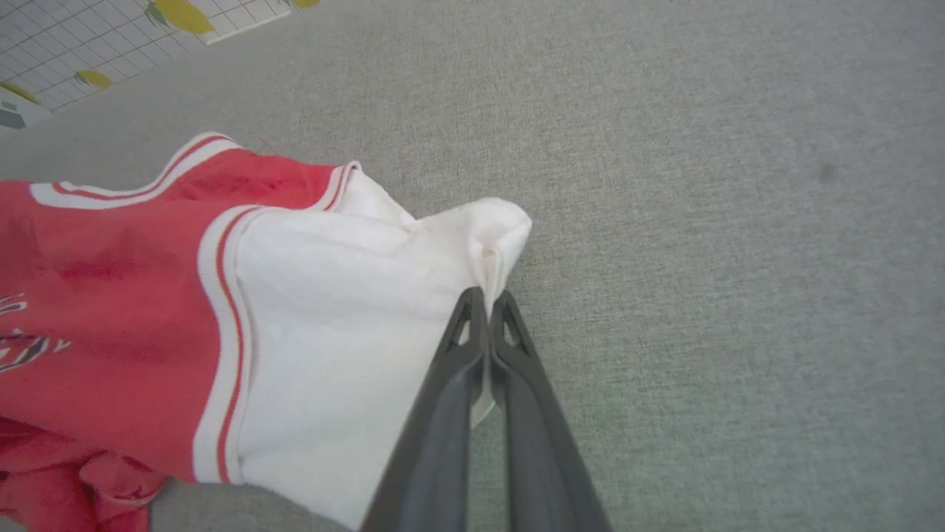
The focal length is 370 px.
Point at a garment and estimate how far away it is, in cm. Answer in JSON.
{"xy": [231, 294], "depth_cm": 12.7}
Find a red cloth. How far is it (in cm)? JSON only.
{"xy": [122, 360], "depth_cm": 13.7}
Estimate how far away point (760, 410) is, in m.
0.108
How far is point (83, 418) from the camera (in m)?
0.129
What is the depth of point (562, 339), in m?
0.126
